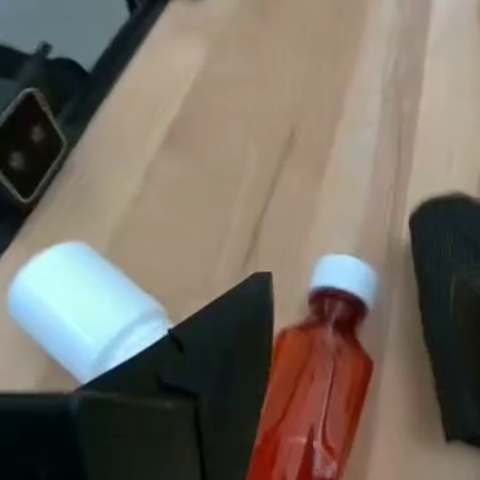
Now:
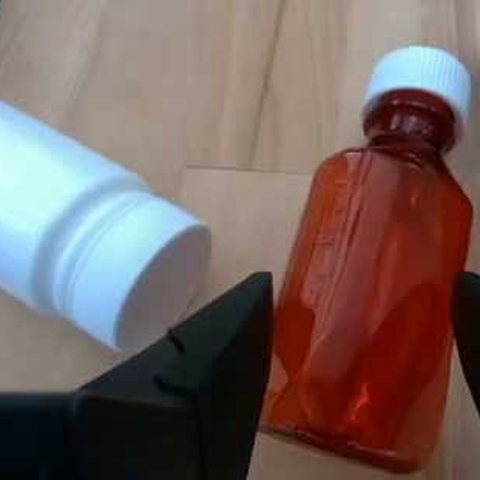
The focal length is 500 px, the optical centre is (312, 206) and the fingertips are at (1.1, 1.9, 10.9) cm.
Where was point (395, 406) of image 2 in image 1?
out of view
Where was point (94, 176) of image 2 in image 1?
[139, 309]
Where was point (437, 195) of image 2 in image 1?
[348, 357]
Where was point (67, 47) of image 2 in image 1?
[122, 186]
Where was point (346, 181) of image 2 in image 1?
[292, 345]
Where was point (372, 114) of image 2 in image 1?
[314, 297]
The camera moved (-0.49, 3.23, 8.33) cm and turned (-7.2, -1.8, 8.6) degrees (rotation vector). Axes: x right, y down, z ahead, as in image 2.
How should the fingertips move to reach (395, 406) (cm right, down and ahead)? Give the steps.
In image 1: out of view, so can't triangulate
Estimated depth ≈ 9.9 cm
Right of the camera = (x − centre x) × depth ÷ focal length = (395 − 312) × 9.9 ÷ 500 = 1.6 cm
Down from the camera = (y − centre y) × depth ÷ focal length = (406 − 206) × 9.9 ÷ 500 = 4.0 cm
Offset = (right, down, depth) − fingertips = (1.6, 4.0, 9.9) − (1.1, 1.9, 10.9) = (0.5, 2.1, -1.0) cm
If I closed now, would that point be between the fingertips? maybe
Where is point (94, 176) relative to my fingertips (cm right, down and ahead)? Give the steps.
In image 1: (139, 309)
Lens distortion: small
Without the rotation = (139, 309) rotated by (7.2, 1.8, -8.6) degrees = (172, 267)
Disparity in y = 267 − 176 = 91 px
Pixels from centre = 267 − 206 = 61 px
Depth = (focal length × move down − pixels from centre × move ahead) ÷ disparity = (500 × 3.23 − 61 × 8.33) ÷ 91 = (1615 − 508.13) ÷ 91 = 1106.87 ÷ 91 = 12.2 cm
Right of the camera = (x − centre x) × depth ÷ focal length = (94 − 312) × 12.2 ÷ 500 = -5.3 cm
Down from the camera = (y − centre y) × depth ÷ focal length = (176 − 206) × 12.2 ÷ 500 = -0.7 cm
Offset = (right, down, depth) − fingertips = (-5.3, -0.7, 12.2) − (1.1, 1.9, 10.9) = (-6.4, -2.6, 1.3) cm
If I closed now, would that point be between the fingertips? no
